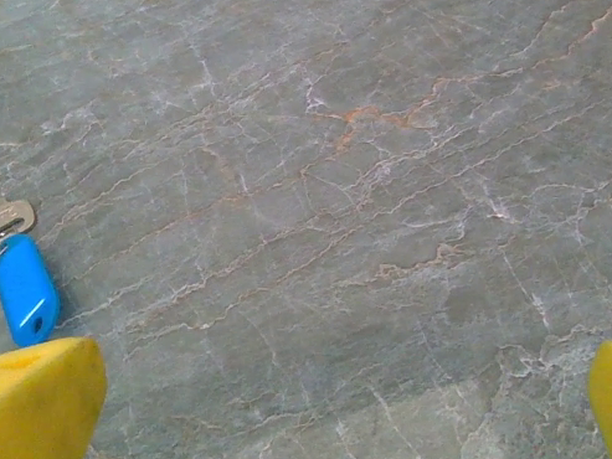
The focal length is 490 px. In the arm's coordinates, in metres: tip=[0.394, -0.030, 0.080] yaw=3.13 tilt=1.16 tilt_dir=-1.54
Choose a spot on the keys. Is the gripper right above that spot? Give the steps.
Keys: at (26, 287)
Spot straight below the gripper: (368, 441)
Gap right in the image ≈ -0.120 m
Gap up in the image ≈ 0.048 m
Image right, in the arm's axes = (cos(yaw), sin(yaw)) = (cos(3.13), sin(3.13)) = (-1.000, 0.012)
Image up, in the arm's axes = (-sin(yaw), cos(yaw)) = (-0.012, -1.000)
Move = gap right * image right + gap up * image up = -0.120 * (-1.000, 0.012) + 0.048 * (-0.012, -1.000) = (0.119, -0.049) m
Target = tip + move = (0.394, -0.030) + (0.119, -0.049) = (0.513, -0.079) m
Length of the move = sqrt(0.119^2 + (-0.049)^2) = 0.129 m
Lined up (within 0.02 m)? 0.129 >= 0.02, so no
